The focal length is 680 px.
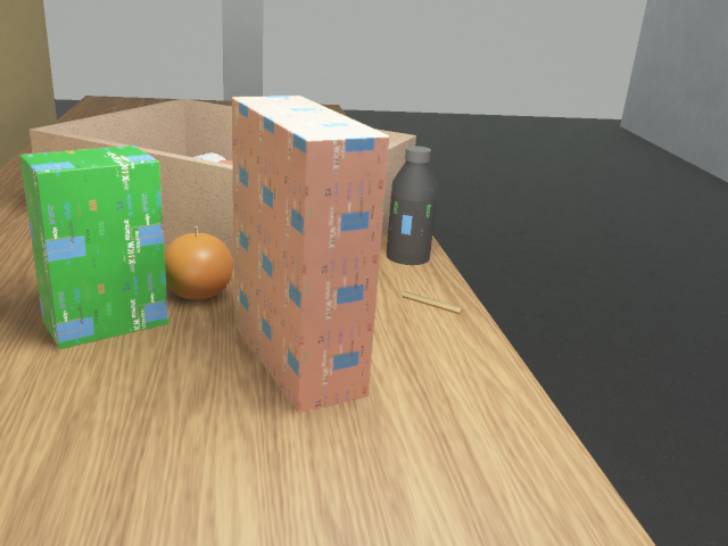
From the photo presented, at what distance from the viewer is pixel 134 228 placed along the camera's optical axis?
0.606 metres

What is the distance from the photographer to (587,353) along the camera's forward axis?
2016 mm

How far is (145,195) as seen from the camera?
1.969 feet

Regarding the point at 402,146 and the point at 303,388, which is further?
the point at 402,146

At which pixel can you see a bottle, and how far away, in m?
(412, 209), 0.808 m

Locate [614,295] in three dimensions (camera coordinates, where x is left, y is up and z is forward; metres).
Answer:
(-0.885, -0.078, 2.414)

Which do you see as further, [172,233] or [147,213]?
[172,233]

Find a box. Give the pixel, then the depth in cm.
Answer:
[307, 243], 48.6 cm

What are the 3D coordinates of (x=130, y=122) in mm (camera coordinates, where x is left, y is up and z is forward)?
(336, 217, 982)

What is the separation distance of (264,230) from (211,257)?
0.484 ft

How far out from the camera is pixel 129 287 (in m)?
0.623

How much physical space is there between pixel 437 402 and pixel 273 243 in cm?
18.9

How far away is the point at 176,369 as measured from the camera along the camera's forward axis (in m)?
0.590

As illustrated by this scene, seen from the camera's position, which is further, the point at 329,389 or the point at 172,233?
the point at 172,233

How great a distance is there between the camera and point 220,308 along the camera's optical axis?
0.699 m

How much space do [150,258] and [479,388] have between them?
31.8cm

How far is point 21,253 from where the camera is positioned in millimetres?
794

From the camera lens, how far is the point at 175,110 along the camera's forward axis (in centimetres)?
106.9

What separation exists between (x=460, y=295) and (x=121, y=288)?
1.181 ft
